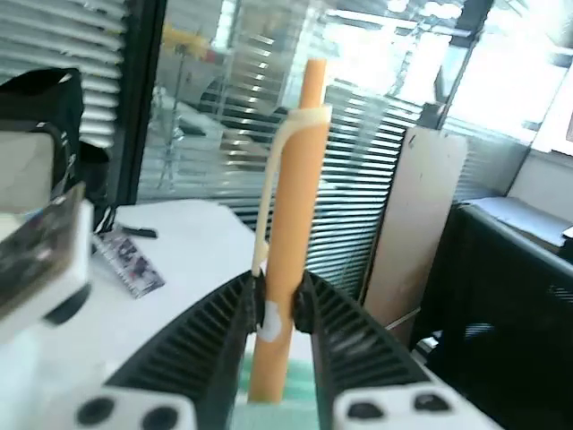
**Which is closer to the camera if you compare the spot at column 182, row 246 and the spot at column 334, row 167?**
The spot at column 182, row 246

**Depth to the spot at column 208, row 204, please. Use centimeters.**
About 78.1 cm

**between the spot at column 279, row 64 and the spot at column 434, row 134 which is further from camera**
The spot at column 434, row 134

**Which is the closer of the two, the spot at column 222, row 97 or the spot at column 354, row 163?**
The spot at column 222, row 97

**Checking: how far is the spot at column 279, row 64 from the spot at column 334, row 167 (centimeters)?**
About 31.1 cm

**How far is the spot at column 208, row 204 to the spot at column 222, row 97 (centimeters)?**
About 20.3 cm

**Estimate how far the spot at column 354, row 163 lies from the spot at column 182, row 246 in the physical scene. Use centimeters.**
About 56.7 cm

